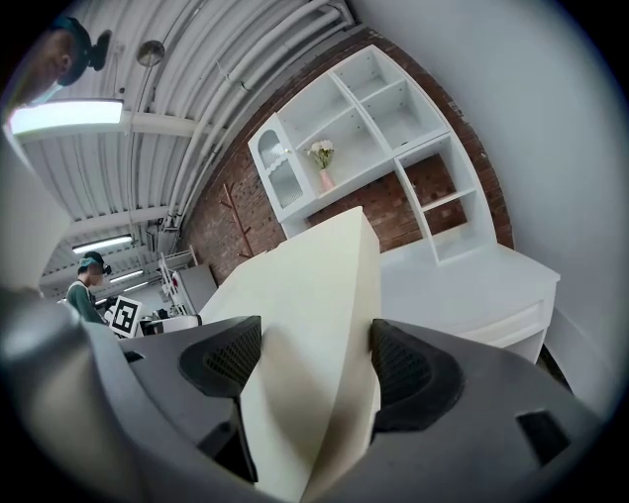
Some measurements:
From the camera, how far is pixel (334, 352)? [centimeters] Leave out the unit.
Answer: 6.7
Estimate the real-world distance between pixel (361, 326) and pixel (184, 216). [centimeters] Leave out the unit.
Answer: 361.1
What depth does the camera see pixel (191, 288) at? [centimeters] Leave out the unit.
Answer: 198.5
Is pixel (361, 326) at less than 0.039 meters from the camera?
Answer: nope
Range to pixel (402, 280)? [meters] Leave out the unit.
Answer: 0.622
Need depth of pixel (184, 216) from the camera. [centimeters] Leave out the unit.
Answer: 242.2
